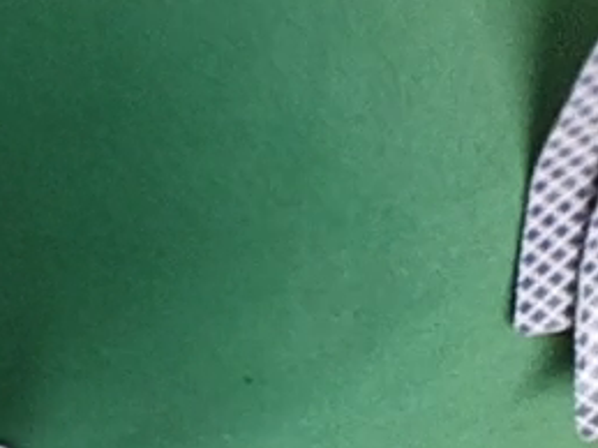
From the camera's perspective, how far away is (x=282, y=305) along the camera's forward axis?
0.381 feet

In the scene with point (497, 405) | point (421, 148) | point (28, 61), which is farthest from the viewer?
point (497, 405)

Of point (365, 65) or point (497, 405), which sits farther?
point (497, 405)

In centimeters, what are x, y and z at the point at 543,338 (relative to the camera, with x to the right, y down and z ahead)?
(4.4, 2.0, 13.4)

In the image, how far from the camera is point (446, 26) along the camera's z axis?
10.7 cm

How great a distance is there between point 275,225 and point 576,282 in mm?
55

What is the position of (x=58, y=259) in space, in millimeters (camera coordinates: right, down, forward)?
(-33, 5, 103)

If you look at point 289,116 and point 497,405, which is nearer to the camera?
point 289,116

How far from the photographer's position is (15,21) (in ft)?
0.30

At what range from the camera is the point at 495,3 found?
0.11m

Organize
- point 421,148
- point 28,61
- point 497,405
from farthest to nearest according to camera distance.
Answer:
point 497,405 → point 421,148 → point 28,61

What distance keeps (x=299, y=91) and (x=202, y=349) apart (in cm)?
4.1

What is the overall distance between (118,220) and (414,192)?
0.04 m

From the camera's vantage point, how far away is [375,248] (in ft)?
0.38

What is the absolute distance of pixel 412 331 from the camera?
12.5cm

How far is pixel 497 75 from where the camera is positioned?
113mm

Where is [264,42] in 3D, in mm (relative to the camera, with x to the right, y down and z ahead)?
(-4, -24, 101)

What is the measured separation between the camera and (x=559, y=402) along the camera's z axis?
0.464 feet

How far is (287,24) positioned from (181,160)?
0.076 ft

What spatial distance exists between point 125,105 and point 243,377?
0.05 metres

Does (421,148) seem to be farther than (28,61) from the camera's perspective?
Yes

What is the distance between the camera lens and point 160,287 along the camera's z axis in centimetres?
10.9
